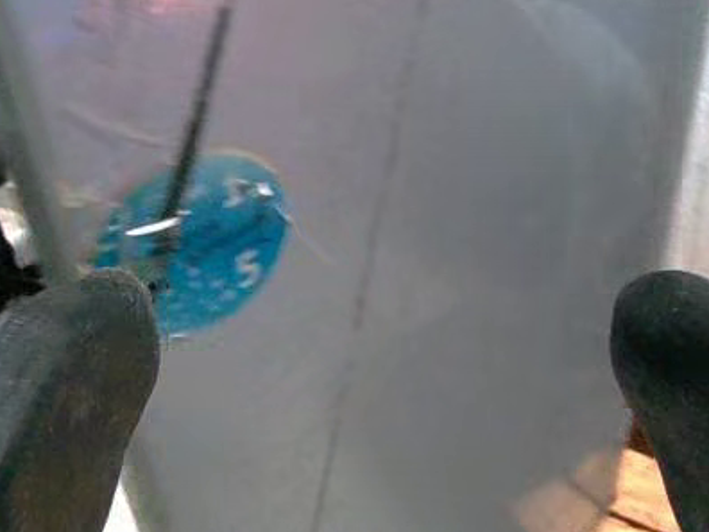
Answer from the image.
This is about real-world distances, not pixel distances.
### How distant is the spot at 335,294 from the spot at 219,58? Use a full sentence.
Going straight from the spot at 219,58 to the spot at 335,294 covers 12.5 cm.

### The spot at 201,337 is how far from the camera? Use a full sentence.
The estimated depth of the spot at 201,337 from the camera is 27.2 cm.

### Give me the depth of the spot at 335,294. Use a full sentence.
The camera is separated from the spot at 335,294 by 32.1 cm.

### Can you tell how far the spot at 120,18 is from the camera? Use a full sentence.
Relative to the camera, the spot at 120,18 sits at a depth of 20.5 cm.

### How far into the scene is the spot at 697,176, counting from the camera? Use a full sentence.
The spot at 697,176 sits 96.5 cm from the camera.

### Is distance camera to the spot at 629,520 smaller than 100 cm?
yes

